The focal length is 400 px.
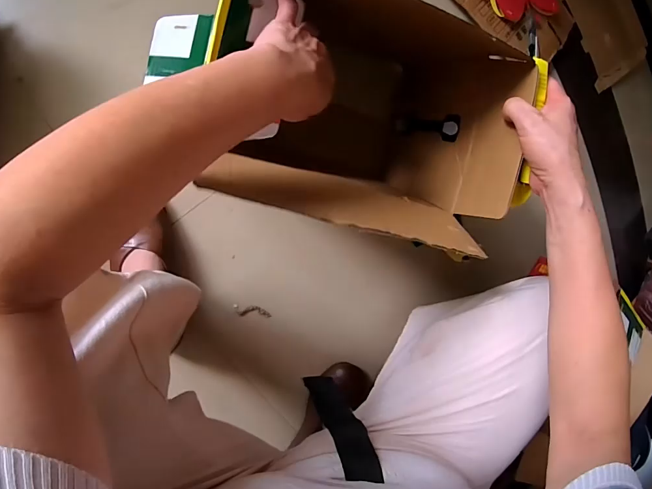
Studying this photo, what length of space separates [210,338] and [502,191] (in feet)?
1.488

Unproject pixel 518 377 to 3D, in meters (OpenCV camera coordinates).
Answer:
(0.208, 0.137, 0.376)

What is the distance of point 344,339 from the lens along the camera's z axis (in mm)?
623

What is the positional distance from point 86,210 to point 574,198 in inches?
12.48

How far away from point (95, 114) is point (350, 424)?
12.21 inches

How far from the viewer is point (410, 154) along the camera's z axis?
0.513 metres

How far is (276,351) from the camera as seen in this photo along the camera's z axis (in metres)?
0.609

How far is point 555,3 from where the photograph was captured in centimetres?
56.1

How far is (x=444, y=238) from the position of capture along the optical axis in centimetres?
33.2

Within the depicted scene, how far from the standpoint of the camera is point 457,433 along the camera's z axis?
362 millimetres

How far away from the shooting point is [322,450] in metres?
0.324

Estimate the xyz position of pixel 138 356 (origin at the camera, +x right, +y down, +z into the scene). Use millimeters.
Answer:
(-137, 81, 263)

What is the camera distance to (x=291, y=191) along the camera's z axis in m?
0.306

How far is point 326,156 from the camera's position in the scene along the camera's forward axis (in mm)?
654

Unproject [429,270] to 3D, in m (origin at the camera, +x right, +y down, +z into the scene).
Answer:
(0.165, 0.040, 0.624)
